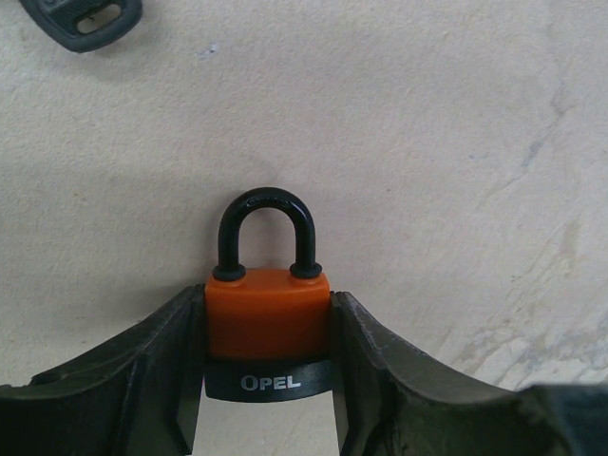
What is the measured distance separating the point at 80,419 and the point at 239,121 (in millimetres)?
101

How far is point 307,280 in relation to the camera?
14.0 cm

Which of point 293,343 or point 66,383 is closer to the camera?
point 66,383

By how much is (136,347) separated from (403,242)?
124 mm

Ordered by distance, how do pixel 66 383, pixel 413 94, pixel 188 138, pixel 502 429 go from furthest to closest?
pixel 413 94, pixel 188 138, pixel 66 383, pixel 502 429

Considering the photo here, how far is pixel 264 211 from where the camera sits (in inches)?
5.91

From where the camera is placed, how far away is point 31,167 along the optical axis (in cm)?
11.7

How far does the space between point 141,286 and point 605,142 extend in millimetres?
227

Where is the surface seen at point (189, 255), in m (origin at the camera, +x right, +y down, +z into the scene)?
(-0.041, 0.010, 0.145)

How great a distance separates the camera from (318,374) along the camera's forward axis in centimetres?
13.9

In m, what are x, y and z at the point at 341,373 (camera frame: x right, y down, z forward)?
(0.012, 0.047, 0.132)

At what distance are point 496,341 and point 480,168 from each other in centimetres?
10.6

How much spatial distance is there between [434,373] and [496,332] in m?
0.173

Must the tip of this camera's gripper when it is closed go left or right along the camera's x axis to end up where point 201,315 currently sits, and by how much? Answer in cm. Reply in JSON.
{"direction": "left", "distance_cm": 2.1}

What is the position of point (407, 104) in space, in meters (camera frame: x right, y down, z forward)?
(0.039, -0.047, 0.157)

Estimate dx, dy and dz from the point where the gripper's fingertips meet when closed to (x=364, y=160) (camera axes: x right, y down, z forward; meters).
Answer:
(0.036, -0.052, 0.011)

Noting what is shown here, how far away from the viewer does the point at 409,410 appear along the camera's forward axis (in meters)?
0.063

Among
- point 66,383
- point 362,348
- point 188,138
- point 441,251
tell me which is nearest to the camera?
point 66,383

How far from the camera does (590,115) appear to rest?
196 millimetres

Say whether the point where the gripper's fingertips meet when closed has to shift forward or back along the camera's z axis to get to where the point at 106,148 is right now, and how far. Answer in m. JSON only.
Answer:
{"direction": "back", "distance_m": 0.025}

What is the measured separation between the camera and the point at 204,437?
0.580 feet

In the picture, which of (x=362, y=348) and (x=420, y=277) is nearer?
(x=362, y=348)

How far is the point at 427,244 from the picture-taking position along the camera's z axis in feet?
0.609

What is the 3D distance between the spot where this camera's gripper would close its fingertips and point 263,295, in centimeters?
1.4

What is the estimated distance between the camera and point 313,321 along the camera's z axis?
0.137 metres

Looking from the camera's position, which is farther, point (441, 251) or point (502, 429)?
point (441, 251)
